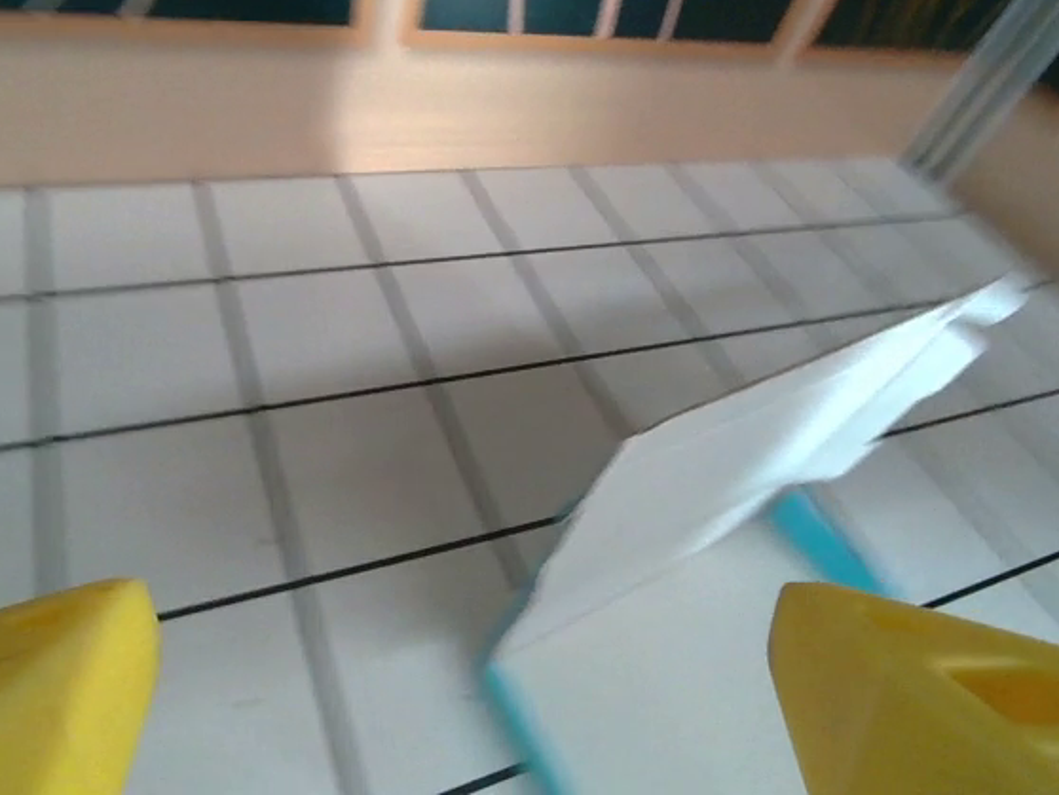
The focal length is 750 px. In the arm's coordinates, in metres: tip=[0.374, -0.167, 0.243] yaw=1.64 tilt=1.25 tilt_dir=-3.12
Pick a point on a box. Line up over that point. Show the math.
Box: pixel (741, 456)
Going straight down, the gripper lands: below the picture
Error right in the picture ~ 0.123 m
Error up in the picture ~ 0.124 m
Picture right, in the arm's axes = (cos(yaw), sin(yaw)) = (cos(1.64), sin(1.64)) = (-0.069, 0.998)
Picture up, in the arm's axes = (-sin(yaw), cos(yaw)) = (-0.998, -0.069)
Move = error right * picture right + error up * picture up = 0.123 * (-0.069, 0.998) + 0.124 * (-0.998, -0.069) = (-0.132, 0.114) m
New position = tip + move = (0.374, -0.167) + (-0.132, 0.114) = (0.242, -0.053) m
Distance to move = sqrt((-0.132)**2 + 0.114**2) = 0.174 m
Lined up to begin with (within 0.02 m)? 0.174 >= 0.02, so no
